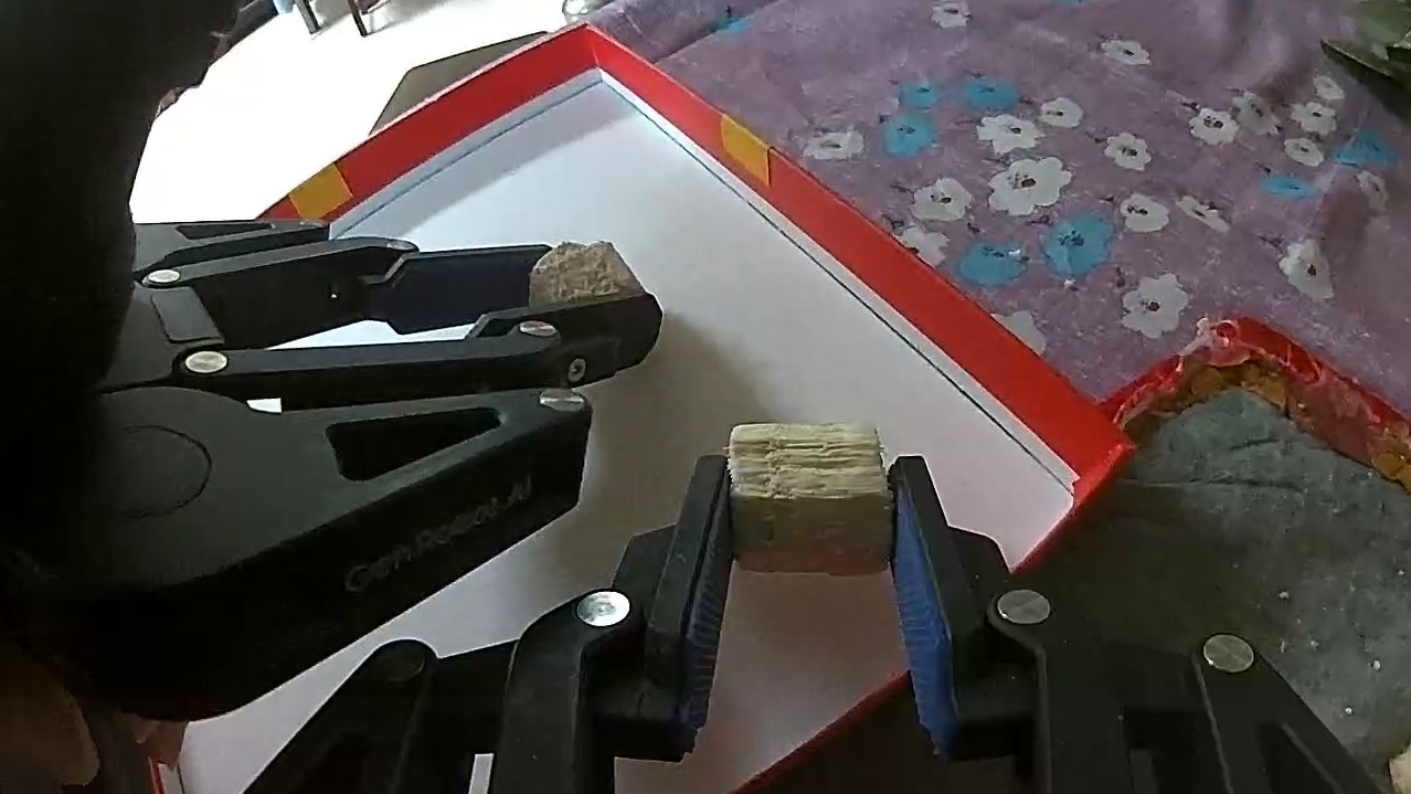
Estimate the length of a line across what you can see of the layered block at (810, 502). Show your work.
Actual size ~ 2.7 cm
Edge pixels: (810, 424), (810, 573)
Size in pixels = 573 - 424 = 149 px
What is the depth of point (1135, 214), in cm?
19.4
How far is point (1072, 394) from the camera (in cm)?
12.2
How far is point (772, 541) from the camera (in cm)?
11.2
